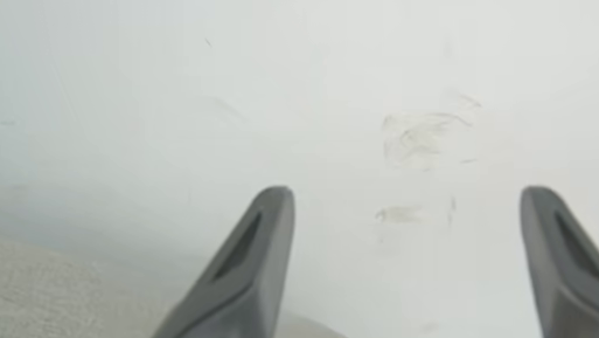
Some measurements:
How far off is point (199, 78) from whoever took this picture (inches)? about 20.6 in
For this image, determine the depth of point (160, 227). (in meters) about 0.606 m
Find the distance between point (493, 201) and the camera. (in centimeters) about 57.8 cm
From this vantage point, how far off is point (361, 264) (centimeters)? about 62.5 cm
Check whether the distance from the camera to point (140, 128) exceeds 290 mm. yes
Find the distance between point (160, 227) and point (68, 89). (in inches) about 6.2 in
